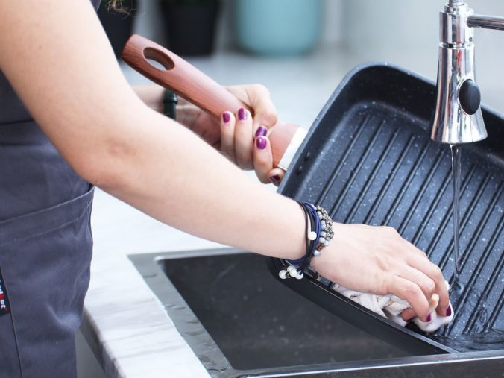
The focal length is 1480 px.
What's the z-distance of the beaded bracelet located at <312, 239> from the camera?
The distance from the camera to the beaded bracelet located at <312, 239> is 122 centimeters.
What is the maximum extent of the wooden pan handle?
The object referred to as the wooden pan handle is roughly 19 centimeters long.
1.2 centimeters of clearance, enough for the wooden pan handle? Reply YES or NO.
NO
how long the beaded bracelet located at <312, 239> in real life
The longest measurement of the beaded bracelet located at <312, 239> is around 6 centimeters.
What's the camera's distance to the white cleaning cloth?
The white cleaning cloth sits 132 centimeters from the camera.
